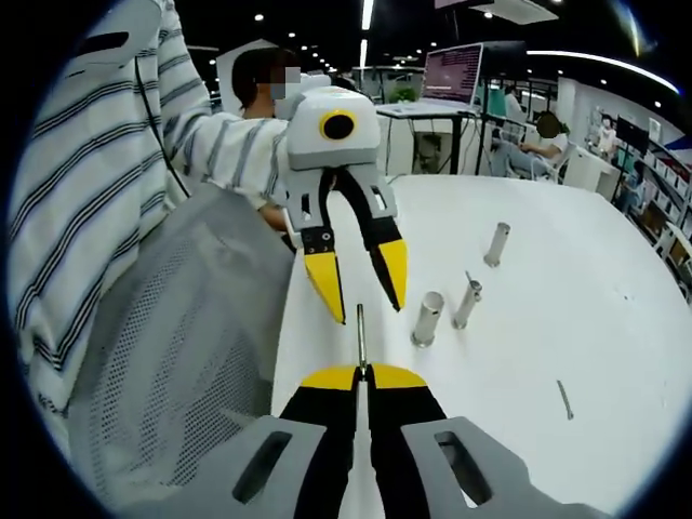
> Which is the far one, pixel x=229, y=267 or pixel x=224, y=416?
pixel x=229, y=267
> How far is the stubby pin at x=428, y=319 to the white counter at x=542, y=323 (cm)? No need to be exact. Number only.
17
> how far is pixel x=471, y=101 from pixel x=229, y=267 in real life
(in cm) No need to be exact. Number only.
71
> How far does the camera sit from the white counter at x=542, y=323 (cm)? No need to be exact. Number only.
21
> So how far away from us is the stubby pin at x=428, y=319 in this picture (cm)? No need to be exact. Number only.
18
